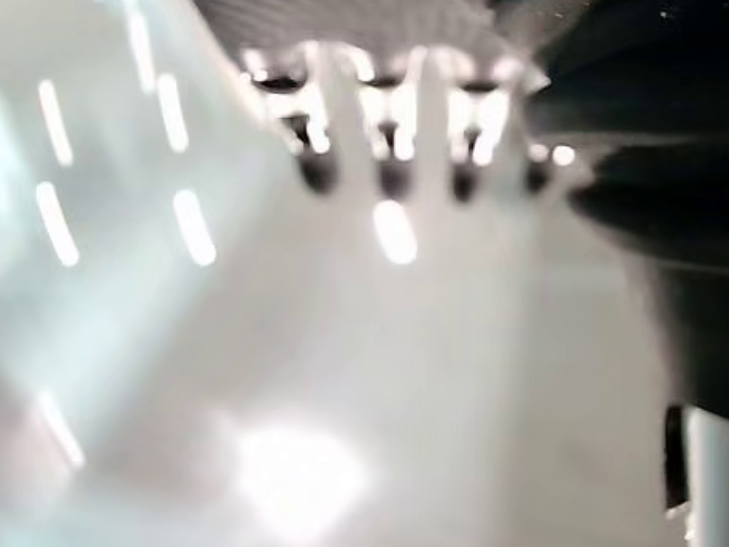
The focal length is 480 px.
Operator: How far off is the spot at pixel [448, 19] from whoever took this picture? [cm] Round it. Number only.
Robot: 7
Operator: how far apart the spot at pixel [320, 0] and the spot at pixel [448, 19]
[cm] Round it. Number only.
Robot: 2
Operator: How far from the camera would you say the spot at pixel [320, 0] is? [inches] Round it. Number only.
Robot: 3
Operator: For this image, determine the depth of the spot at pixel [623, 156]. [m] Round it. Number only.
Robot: 0.08
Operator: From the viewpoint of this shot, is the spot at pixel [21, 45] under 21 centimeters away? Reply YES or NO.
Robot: NO
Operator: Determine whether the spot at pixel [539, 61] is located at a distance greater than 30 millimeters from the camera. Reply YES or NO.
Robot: YES
